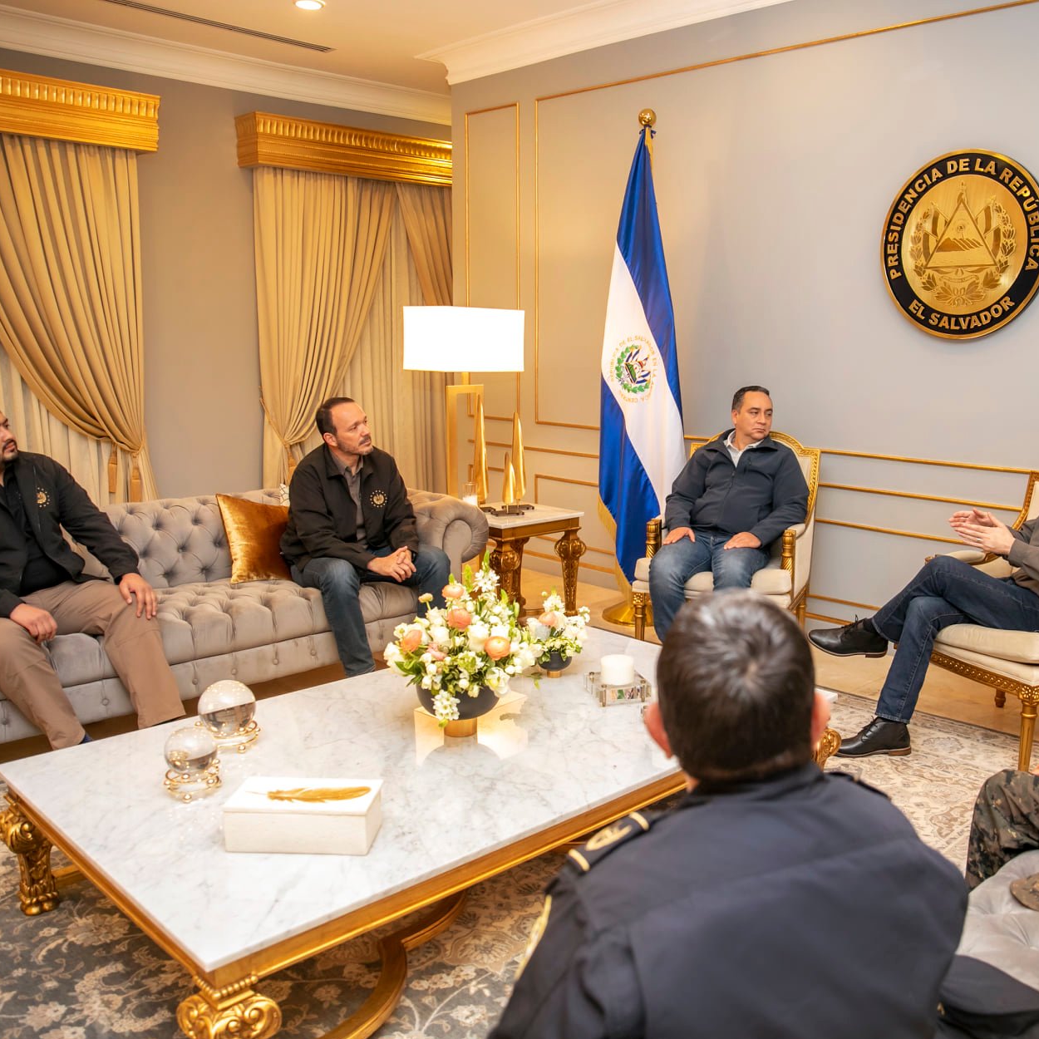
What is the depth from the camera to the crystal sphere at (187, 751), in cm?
223.4
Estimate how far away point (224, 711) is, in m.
2.49
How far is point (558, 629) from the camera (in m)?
2.94
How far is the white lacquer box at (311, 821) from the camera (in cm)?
197.2
